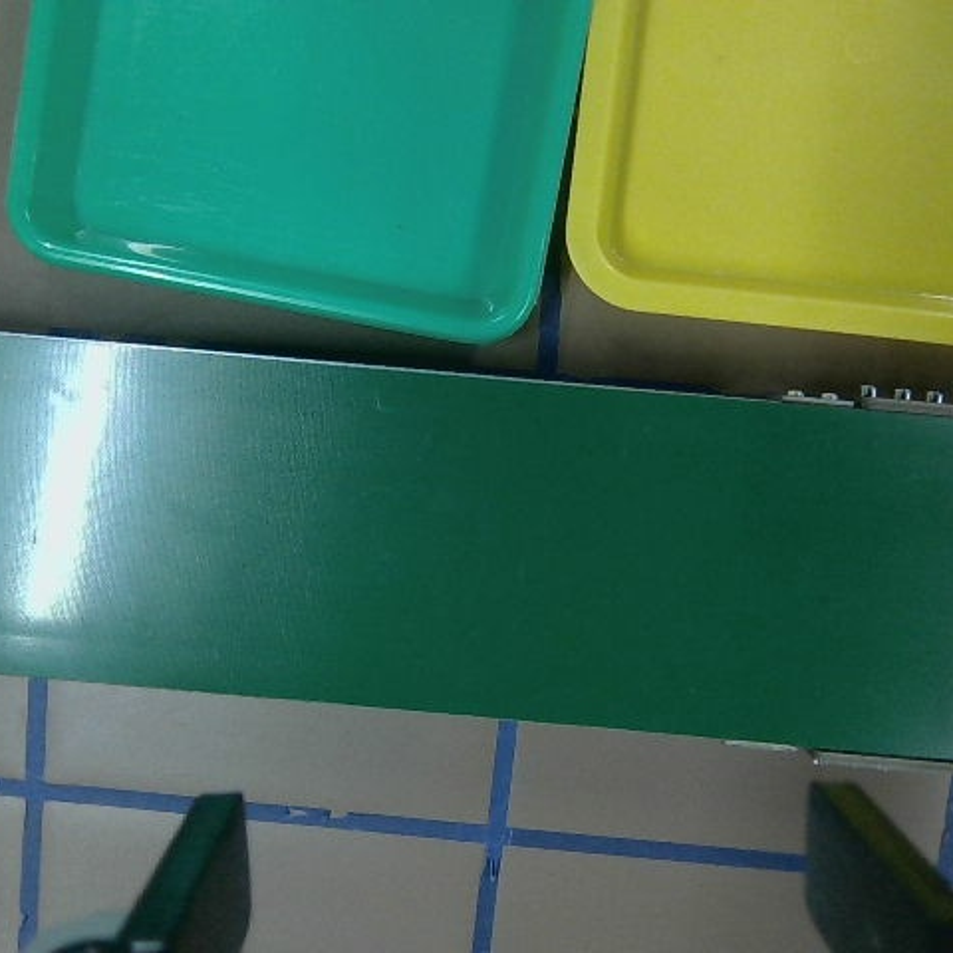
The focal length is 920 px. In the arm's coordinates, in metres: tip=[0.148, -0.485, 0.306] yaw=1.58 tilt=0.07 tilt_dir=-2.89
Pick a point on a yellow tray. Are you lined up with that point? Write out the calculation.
Yellow tray: at (860, 167)
Where the gripper would land: (492, 585)
Error right in the picture ≈ 0.181 m
Error up in the picture ≈ 0.188 m
Picture right, in the arm's axes = (cos(yaw), sin(yaw)) = (cos(1.58), sin(1.58)) = (-0.009, 1.000)
Picture up, in the arm's axes = (-sin(yaw), cos(yaw)) = (-1.000, -0.009)
Move = error right × picture right + error up × picture up = 0.181 × (-0.009, 1.000) + 0.188 × (-1.000, -0.009) = (-0.190, 0.179) m
Target = tip + move = (0.148, -0.485) + (-0.190, 0.179) = (-0.042, -0.306) m
Distance to move = √((-0.190)² + 0.179²) = 0.261 m
Lined up (within 0.02 m)? 0.261 ≥ 0.02, so no
